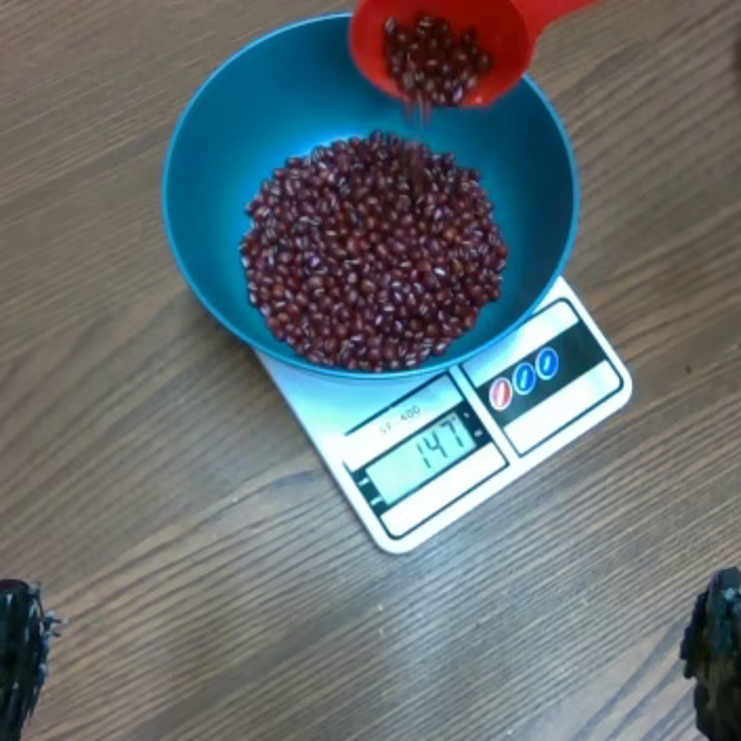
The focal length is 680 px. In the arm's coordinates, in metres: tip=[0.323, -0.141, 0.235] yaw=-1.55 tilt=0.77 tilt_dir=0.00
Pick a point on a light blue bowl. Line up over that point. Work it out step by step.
Light blue bowl: at (198, 189)
Going straight down, the gripper lands at: (361, 608)
Error right in the picture ≈ -0.074 m
Error up in the picture ≈ 0.173 m
Picture right, in the arm's axes = (cos(yaw), sin(yaw)) = (cos(-1.55), sin(-1.55)) = (0.021, -1.000)
Picture up, in the arm's axes = (-sin(yaw), cos(yaw)) = (1.000, 0.021)
Move = error right × picture right + error up × picture up = -0.074 × (0.021, -1.000) + 0.173 × (1.000, 0.021) = (0.171, 0.078) m
Target = tip + move = (0.323, -0.141) + (0.171, 0.078) = (0.494, -0.063) m
Length of the move = √(0.171² + 0.078²) = 0.188 m
Lined up before moving (within 0.02 m)? 0.188 ≥ 0.02, so no
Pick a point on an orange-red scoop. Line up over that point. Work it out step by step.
Orange-red scoop: at (443, 47)
Going straight down, the gripper lands at: (361, 608)
Error right in the picture ≈ 0.025 m
Error up in the picture ≈ 0.191 m
Picture right, in the arm's axes = (cos(yaw), sin(yaw)) = (cos(-1.55), sin(-1.55)) = (0.021, -1.000)
Picture up, in the arm's axes = (-sin(yaw), cos(yaw)) = (1.000, 0.021)
Move = error right × picture right + error up × picture up = 0.025 × (0.021, -1.000) + 0.191 × (1.000, 0.021) = (0.192, -0.021) m
Target = tip + move = (0.323, -0.141) + (0.192, -0.021) = (0.515, -0.162) m
Length of the move = √(0.192² + (-0.021)²) = 0.193 m
Lined up before moving (within 0.02 m)? 0.193 ≥ 0.02, so no
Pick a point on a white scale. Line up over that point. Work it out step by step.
White scale: at (563, 389)
Going straight down, the gripper lands at: (361, 608)
Error right in the picture ≈ 0.099 m
Error up in the picture ≈ 0.105 m
Picture right, in the arm's axes = (cos(yaw), sin(yaw)) = (cos(-1.55), sin(-1.55)) = (0.021, -1.000)
Picture up, in the arm's axes = (-sin(yaw), cos(yaw)) = (1.000, 0.021)
Move = error right × picture right + error up × picture up = 0.099 × (0.021, -1.000) + 0.105 × (1.000, 0.021) = (0.107, -0.097) m
Target = tip + move = (0.323, -0.141) + (0.107, -0.097) = (0.430, -0.238) m
Length of the move = √(0.107² + (-0.097)²) = 0.144 m
Lined up before moving (within 0.02 m)? 0.144 ≥ 0.02, so no
